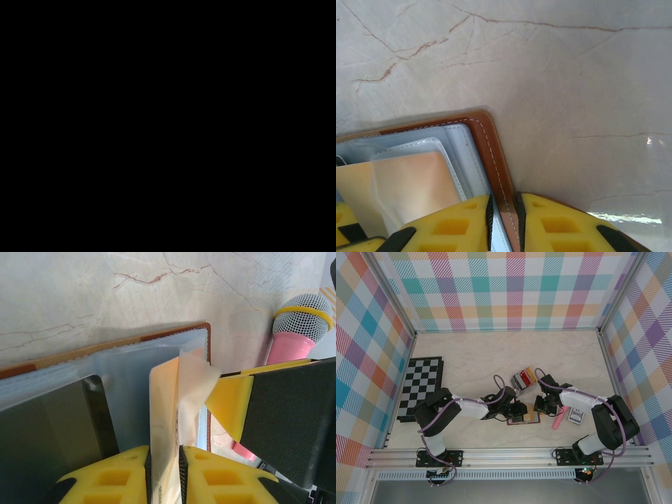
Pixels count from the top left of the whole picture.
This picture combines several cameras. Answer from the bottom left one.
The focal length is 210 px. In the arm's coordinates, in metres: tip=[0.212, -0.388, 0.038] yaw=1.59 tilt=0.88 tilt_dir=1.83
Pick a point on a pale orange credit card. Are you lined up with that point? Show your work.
Pale orange credit card: pixel (165, 404)
Going straight down, the gripper lands at: (159, 453)
Error right in the picture ~ 0.005 m
Error up in the picture ~ 0.022 m
Picture right, in the arm's axes = (cos(yaw), sin(yaw)) = (cos(1.59), sin(1.59)) = (-0.019, 1.000)
Picture up, in the arm's axes = (-sin(yaw), cos(yaw)) = (-1.000, -0.019)
Move = error right * picture right + error up * picture up = 0.005 * (-0.019, 1.000) + 0.022 * (-1.000, -0.019) = (-0.022, 0.005) m
New position = tip + move = (0.212, -0.388) + (-0.022, 0.005) = (0.190, -0.383) m
Distance to move = sqrt((-0.022)**2 + 0.005**2) = 0.023 m
Lined up (within 0.02 m)? 0.023 >= 0.02, so no
